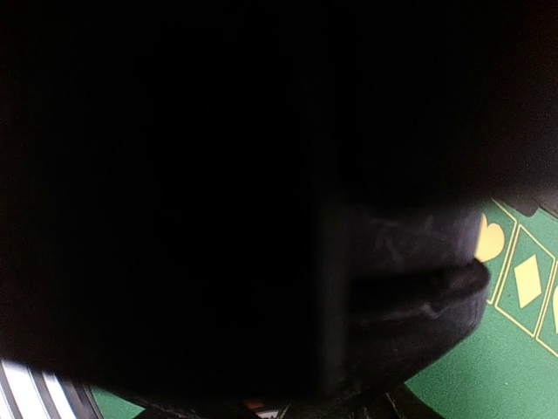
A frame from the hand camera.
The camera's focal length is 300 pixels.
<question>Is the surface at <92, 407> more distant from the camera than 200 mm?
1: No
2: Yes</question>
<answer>1: No</answer>
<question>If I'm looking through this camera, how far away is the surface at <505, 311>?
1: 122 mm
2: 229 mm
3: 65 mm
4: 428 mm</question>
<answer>1: 122 mm</answer>
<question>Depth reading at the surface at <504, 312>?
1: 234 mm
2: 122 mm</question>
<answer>2: 122 mm</answer>
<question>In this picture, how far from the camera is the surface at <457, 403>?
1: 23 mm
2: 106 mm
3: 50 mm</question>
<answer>2: 106 mm</answer>
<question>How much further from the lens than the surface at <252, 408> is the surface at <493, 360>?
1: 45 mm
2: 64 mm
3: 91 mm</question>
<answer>1: 45 mm</answer>
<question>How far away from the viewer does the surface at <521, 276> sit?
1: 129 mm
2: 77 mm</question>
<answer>1: 129 mm</answer>
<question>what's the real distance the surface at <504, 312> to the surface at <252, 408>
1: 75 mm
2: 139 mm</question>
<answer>2: 139 mm</answer>
